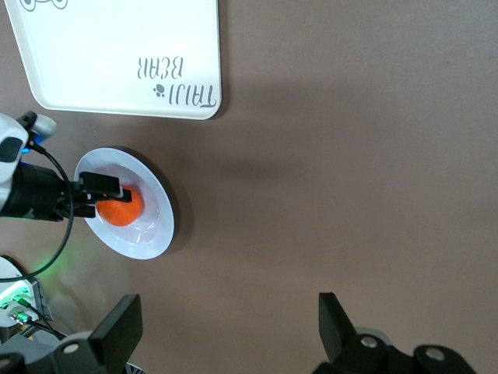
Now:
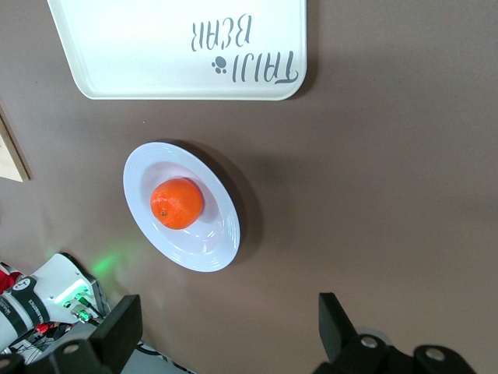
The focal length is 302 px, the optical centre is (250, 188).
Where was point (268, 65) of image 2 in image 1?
[195, 93]
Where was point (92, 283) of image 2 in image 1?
[33, 284]
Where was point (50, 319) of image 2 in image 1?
out of view
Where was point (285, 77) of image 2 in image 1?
[207, 103]
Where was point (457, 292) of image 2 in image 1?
[330, 263]
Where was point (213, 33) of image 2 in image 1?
[155, 66]
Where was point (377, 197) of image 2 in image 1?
[274, 193]
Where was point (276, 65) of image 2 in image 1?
[201, 94]
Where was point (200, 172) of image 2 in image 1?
[142, 174]
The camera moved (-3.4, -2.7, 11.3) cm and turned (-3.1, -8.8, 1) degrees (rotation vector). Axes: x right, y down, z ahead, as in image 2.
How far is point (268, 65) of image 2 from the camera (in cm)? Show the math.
In image 1: (195, 93)
Lens distortion: small
Without the rotation = (195, 93) rotated by (3.1, 8.8, -1) degrees = (240, 77)
Parallax in x = 240 - 268 = -28 px
Pixels from centre = 240 - 250 = -10 px
Depth = (focal length * move right - pixels from centre * move ahead) / parallax = (302 * (-3.4) - (-10) * 11.3) / (-28) = (-1026.8 - (-113)) / (-28) = -913.8 / (-28) = 32.6 cm
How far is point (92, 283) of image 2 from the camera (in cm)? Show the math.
In image 1: (33, 284)
Lens distortion: small
Without the rotation = (33, 284) rotated by (3.1, 8.8, -1) degrees = (101, 262)
Parallax in y = 262 - 283 = -21 px
Pixels from centre = 262 - 188 = 74 px
Depth = (focal length * move down - pixels from centre * move ahead) / parallax = (302 * (-2.7) - 74 * 11.3) / (-21) = (-815.4 - 836.2) / (-21) = -1651.6 / (-21) = 78.6 cm
